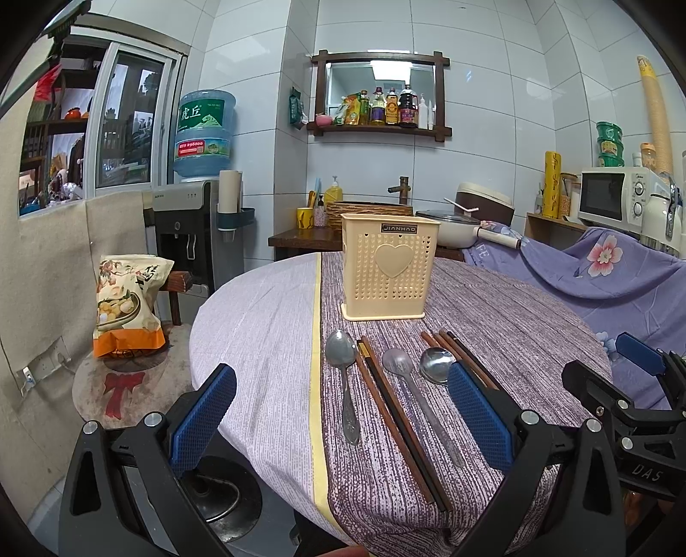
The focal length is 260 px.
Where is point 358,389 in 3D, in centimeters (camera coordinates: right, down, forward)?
(1.6, 10.4, 25.6)

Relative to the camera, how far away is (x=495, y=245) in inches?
34.46

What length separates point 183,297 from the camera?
3.242 ft

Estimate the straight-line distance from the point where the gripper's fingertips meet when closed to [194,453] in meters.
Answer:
0.085

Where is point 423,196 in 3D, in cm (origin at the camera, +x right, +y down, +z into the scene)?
(43.2, -49.3, 130.7)

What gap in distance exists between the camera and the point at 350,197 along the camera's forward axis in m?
1.388

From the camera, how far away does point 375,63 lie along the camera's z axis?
1079 millimetres

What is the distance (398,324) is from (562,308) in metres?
0.424

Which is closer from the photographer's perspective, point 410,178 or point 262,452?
point 262,452

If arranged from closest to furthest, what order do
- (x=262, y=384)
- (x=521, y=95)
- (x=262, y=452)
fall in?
(x=262, y=452)
(x=262, y=384)
(x=521, y=95)

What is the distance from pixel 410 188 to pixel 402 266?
3.570 feet

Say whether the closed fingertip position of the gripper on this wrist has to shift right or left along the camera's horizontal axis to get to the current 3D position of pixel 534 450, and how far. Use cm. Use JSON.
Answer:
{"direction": "right", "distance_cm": 5.2}

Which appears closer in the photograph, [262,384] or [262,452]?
[262,452]

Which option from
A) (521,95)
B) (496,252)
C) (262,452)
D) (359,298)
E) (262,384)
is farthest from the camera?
(521,95)

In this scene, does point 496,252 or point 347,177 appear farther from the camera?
point 347,177

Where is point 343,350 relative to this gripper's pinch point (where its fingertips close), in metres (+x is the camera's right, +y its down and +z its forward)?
(0.001, 0.037, 0.167)

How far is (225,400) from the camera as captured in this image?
9.3 cm

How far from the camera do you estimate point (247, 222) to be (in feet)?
3.275

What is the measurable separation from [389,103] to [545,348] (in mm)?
1304

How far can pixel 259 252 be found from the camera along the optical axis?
3.840 feet

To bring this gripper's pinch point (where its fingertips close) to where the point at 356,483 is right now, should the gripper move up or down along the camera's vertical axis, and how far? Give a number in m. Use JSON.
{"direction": "down", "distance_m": 0.106}

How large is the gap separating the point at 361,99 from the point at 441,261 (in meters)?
0.986

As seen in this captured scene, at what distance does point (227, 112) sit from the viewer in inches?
33.58

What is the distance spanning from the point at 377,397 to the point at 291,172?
1.210 m

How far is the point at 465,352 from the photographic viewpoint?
1.021ft

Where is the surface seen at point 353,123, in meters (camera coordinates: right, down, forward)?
(0.057, -0.847, 1.164)

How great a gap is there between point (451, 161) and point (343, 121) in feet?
1.989
